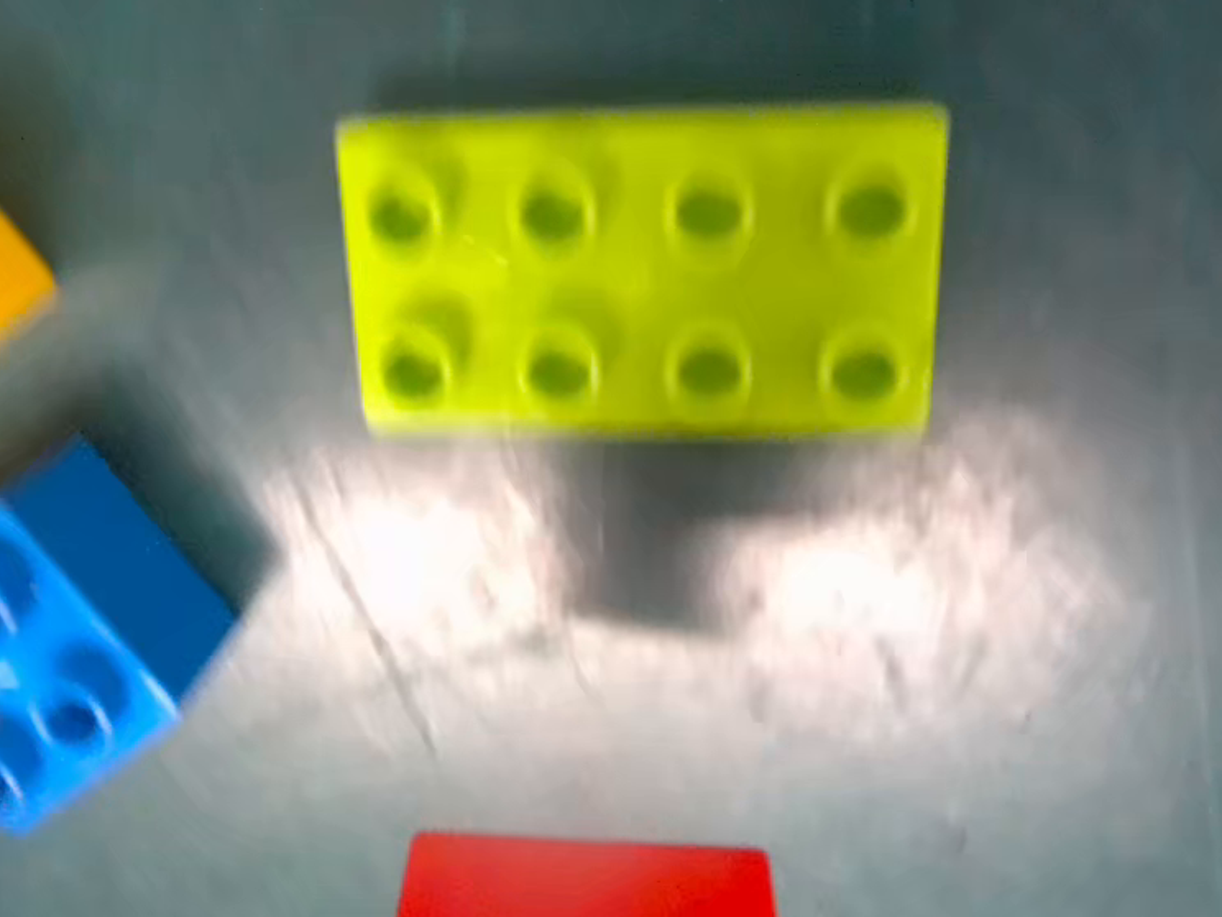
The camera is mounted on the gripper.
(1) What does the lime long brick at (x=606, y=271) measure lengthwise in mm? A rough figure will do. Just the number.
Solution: 61
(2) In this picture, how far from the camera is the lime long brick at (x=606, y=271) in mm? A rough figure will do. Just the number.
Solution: 116
